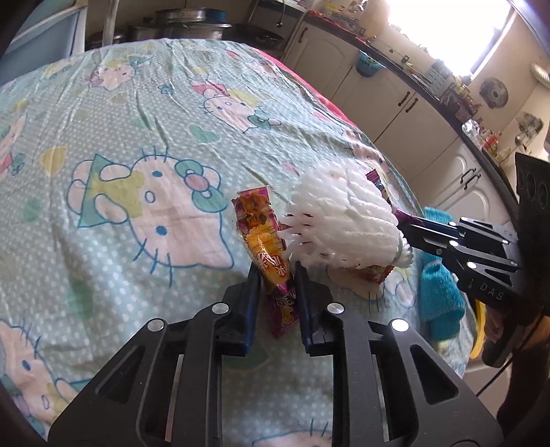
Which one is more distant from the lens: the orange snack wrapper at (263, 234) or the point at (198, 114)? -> the point at (198, 114)
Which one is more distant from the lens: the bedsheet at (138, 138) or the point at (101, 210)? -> the bedsheet at (138, 138)
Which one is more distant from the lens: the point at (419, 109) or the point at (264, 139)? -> the point at (419, 109)
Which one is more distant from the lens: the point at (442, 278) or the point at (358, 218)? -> the point at (442, 278)
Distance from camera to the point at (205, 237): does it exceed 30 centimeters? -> no
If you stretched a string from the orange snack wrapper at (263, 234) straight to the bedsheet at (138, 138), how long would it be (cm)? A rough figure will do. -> roughly 13 centimeters
